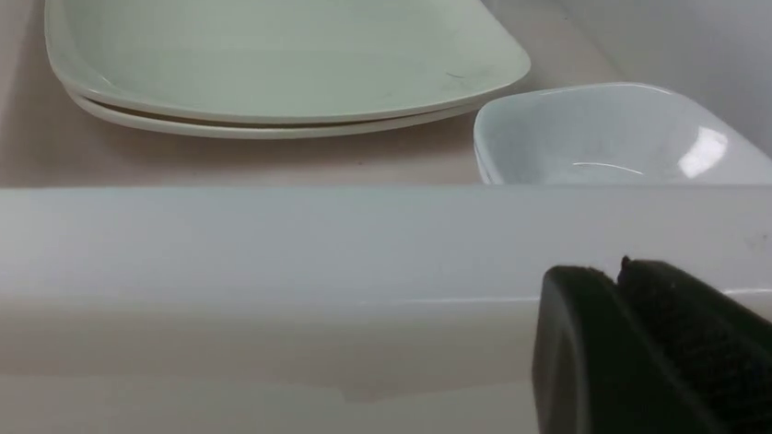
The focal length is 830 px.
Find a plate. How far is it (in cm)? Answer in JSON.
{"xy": [235, 17], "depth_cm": 47.7}
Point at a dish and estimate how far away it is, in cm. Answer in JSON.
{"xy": [603, 133], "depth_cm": 38.3}
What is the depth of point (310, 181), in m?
0.371
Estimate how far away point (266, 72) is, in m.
0.432
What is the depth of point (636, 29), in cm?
46.5
